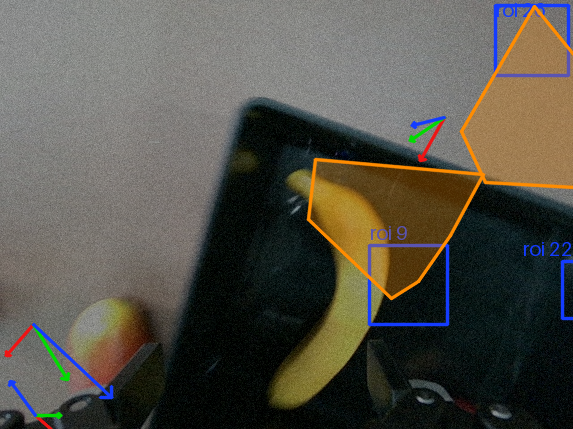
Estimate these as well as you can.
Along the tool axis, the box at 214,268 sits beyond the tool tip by 58 millimetres.
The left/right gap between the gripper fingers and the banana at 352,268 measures 54 millimetres right.
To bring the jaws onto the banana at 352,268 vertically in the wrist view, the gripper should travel 20 millimetres up.
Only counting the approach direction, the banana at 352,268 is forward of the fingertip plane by 81 millimetres.
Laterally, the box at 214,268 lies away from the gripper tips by 37 millimetres left.
